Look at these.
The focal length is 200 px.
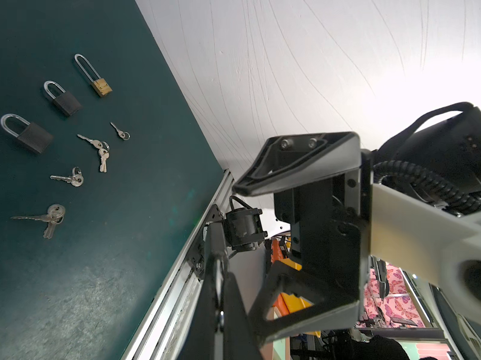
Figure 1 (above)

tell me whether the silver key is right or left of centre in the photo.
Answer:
left
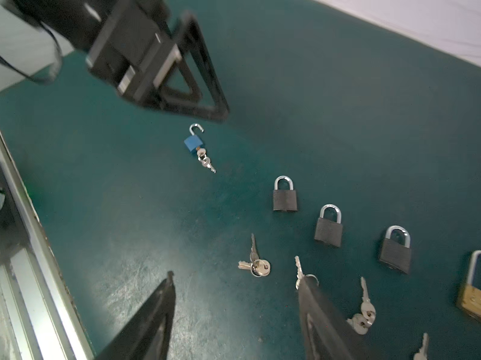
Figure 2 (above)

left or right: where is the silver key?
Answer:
right
